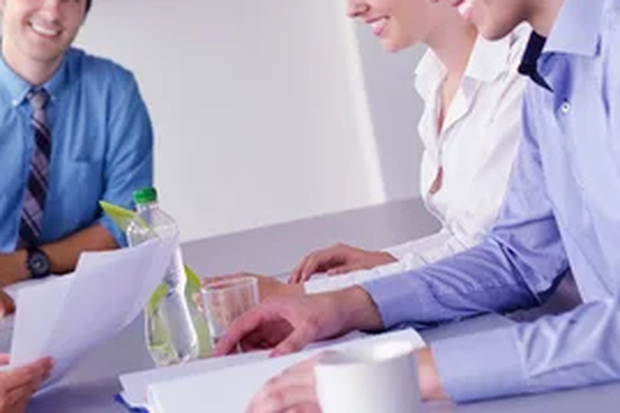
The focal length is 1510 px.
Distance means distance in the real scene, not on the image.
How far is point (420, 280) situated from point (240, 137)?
3262 mm

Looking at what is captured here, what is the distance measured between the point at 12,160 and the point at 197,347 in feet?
5.48

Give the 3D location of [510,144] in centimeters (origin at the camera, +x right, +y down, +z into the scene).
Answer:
(32, -10, 244)

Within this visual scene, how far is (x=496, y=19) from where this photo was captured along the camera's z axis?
6.07ft

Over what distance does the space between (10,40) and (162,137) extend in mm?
1660

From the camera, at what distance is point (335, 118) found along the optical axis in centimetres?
521

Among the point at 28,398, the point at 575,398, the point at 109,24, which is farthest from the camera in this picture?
the point at 109,24

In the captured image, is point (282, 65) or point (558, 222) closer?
point (558, 222)

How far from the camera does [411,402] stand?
4.07 feet

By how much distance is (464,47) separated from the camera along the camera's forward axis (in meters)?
2.77

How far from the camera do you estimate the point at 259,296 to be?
204 cm

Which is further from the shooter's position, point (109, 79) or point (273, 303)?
point (109, 79)

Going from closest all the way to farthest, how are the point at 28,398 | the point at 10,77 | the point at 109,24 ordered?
the point at 28,398, the point at 10,77, the point at 109,24

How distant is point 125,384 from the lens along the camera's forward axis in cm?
174

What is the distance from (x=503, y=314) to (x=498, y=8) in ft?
1.35

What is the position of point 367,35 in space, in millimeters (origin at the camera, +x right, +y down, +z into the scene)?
(190, -561, 4979)

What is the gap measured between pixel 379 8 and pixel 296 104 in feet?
7.97

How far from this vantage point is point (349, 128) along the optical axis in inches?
205

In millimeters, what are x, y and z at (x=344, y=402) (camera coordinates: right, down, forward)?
(27, 157, 1232)

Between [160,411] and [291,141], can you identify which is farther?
[291,141]

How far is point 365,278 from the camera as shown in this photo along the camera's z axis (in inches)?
85.5

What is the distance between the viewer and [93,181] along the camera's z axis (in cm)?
352

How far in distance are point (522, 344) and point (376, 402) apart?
271 millimetres
